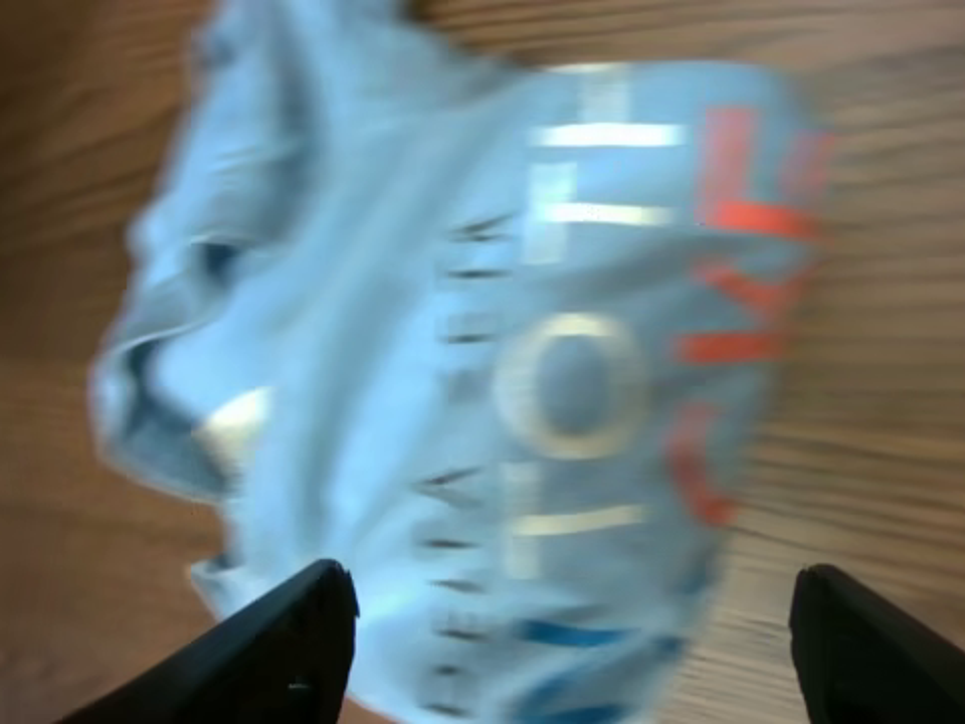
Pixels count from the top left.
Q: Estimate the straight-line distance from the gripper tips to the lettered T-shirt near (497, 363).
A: around 8.1 centimeters
